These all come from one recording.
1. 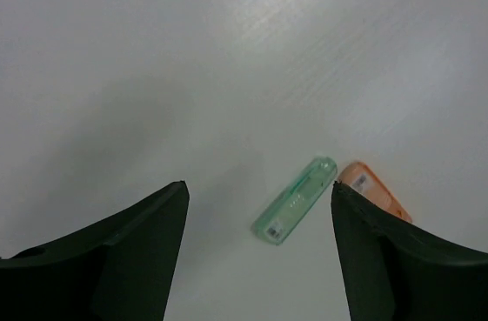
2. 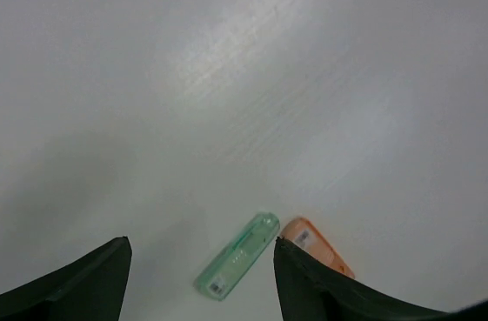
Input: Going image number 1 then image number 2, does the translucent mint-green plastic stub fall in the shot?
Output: Yes
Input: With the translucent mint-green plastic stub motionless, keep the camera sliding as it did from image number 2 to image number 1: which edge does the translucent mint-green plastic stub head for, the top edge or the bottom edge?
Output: The top edge
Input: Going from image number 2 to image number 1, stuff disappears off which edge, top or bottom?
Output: Top
